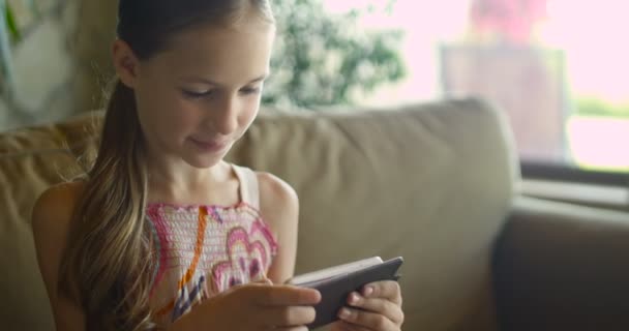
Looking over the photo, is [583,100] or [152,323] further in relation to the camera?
[583,100]

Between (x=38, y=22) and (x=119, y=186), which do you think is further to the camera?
(x=38, y=22)

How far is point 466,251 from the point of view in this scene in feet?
5.44

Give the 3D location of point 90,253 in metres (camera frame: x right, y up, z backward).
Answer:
(-0.31, -0.12, -1.05)

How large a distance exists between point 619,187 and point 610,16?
54cm

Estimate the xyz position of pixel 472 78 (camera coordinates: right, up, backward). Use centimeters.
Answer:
(57, 32, -274)

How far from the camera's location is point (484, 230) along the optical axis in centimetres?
168

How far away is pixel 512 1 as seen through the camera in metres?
2.57

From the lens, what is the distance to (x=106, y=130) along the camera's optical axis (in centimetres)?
113

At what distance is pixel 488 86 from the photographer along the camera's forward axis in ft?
8.89

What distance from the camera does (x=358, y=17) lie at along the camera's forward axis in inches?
93.4

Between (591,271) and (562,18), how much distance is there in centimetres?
116

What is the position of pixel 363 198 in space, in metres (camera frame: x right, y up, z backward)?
(0.10, -0.07, -1.55)

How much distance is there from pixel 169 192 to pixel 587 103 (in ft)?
5.78

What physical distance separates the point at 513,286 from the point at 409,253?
0.96 feet

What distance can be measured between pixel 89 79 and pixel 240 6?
5.54ft

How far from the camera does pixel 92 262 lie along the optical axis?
1.05 metres

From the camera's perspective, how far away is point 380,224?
5.10ft

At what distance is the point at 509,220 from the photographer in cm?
175

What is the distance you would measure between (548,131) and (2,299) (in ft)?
6.41

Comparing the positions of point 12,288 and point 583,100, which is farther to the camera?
point 583,100

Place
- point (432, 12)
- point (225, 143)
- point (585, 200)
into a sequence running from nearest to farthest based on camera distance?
1. point (225, 143)
2. point (585, 200)
3. point (432, 12)

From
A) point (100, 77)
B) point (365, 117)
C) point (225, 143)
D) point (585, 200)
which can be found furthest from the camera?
point (585, 200)
